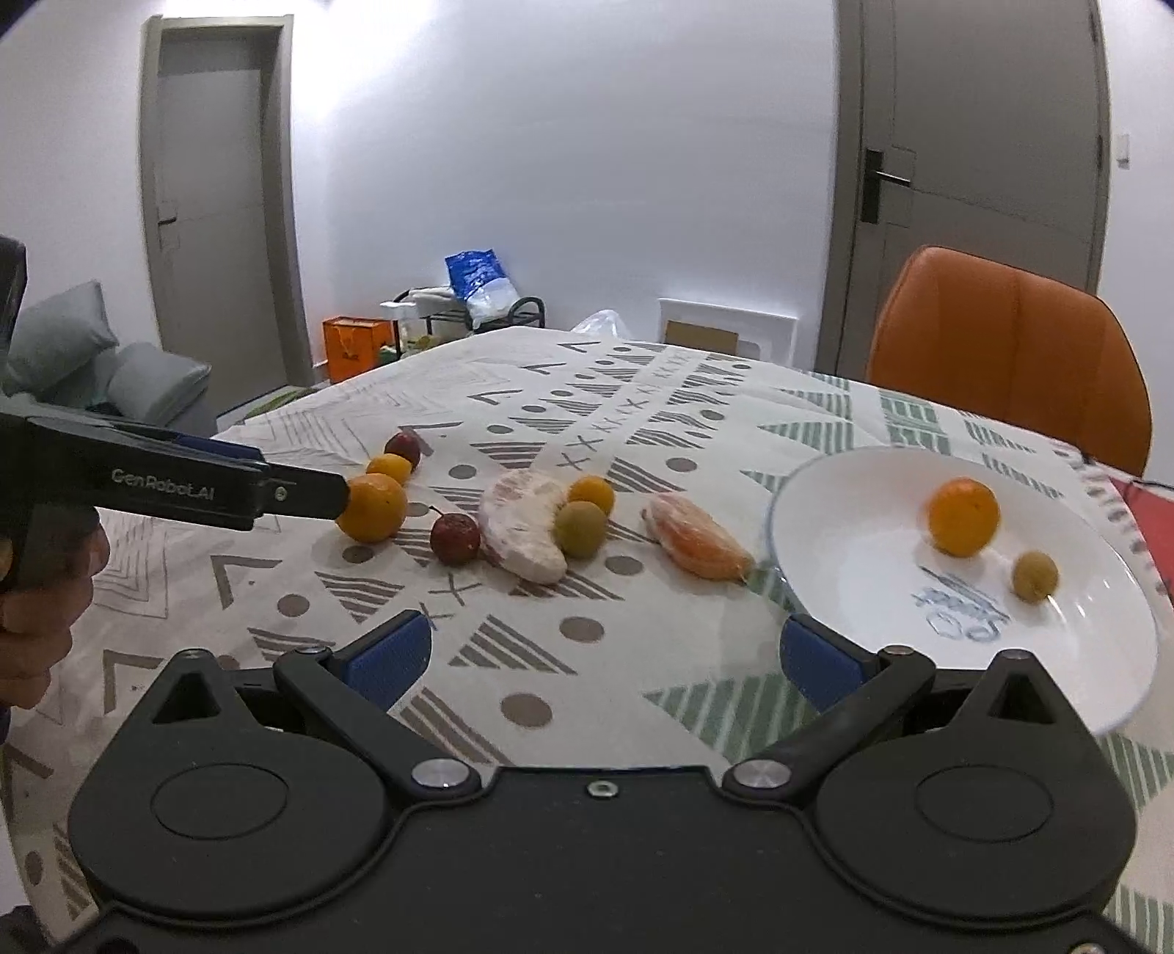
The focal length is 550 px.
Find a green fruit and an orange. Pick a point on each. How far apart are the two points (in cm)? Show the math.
Green fruit: at (580, 525), depth ≈ 25.6 cm
Orange: at (963, 508), depth ≈ 23.5 cm
Gap across the image ≈ 19.4 cm
Depth gap = 25.6 - 23.5 = 2.1 cm
Total distance = √(gap across the image² + depth gap²) = √(19.4² + 2.1²) = 19.5 cm
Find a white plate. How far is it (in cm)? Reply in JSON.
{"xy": [850, 548], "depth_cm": 25.2}
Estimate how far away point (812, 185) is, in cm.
137.2
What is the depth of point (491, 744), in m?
0.167
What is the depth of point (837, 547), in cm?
24.7
